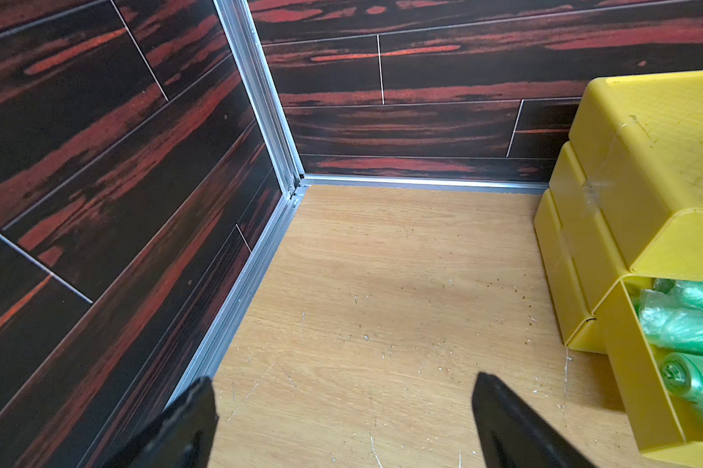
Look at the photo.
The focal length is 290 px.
Q: How far left or right of the fingertips is the green roll at pixel 678,328?
Options: 29.4 cm to the left | 29.4 cm to the right
A: 29.4 cm to the right
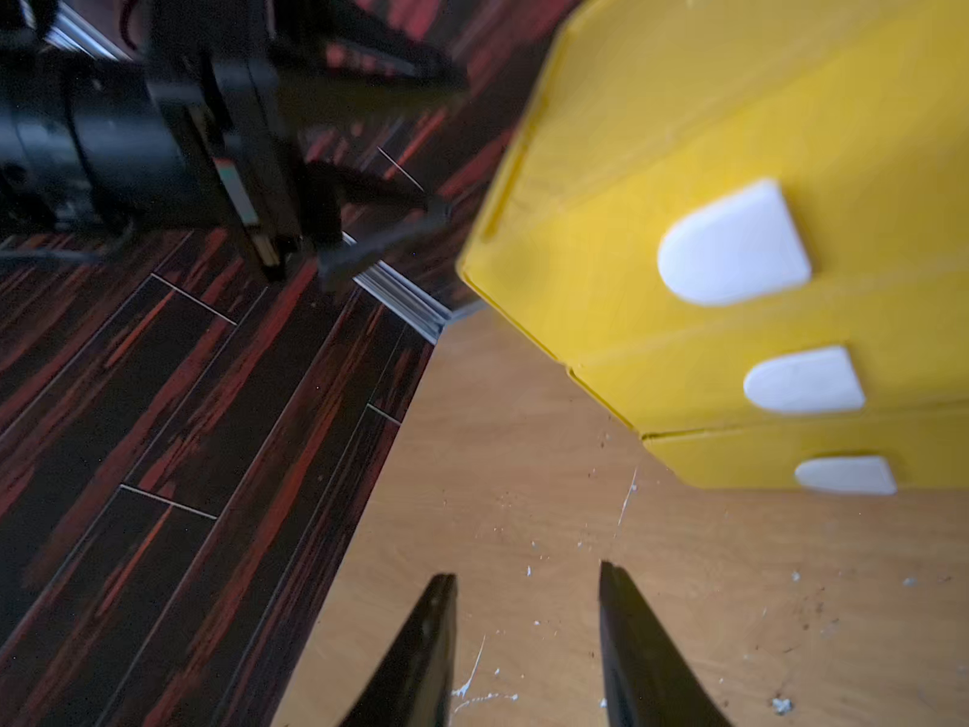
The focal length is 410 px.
Q: How far left or right of the fingertips is the yellow drawer at pixel 944,440?
Options: 17.0 cm to the left | 17.0 cm to the right
A: 17.0 cm to the right
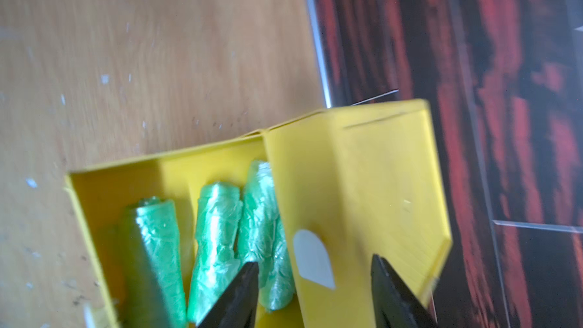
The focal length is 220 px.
Q: How far left or right of the fingertips is the green roll at pixel 148,225?
Options: 11.7 cm to the left | 11.7 cm to the right
A: 11.7 cm to the left
